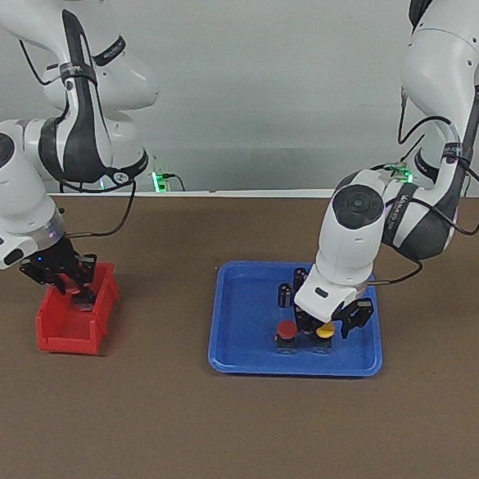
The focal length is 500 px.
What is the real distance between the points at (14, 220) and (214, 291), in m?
0.416
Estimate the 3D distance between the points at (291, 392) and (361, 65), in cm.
118.2
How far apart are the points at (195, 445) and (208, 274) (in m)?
0.379
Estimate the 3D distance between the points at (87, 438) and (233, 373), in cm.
28.2
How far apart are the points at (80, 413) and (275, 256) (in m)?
0.513
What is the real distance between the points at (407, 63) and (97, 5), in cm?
63.4
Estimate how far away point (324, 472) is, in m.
0.861
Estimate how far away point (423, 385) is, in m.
0.959
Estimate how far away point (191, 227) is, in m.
1.178
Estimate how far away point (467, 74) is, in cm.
73.0
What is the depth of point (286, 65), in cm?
163.1
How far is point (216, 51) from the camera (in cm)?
158.5
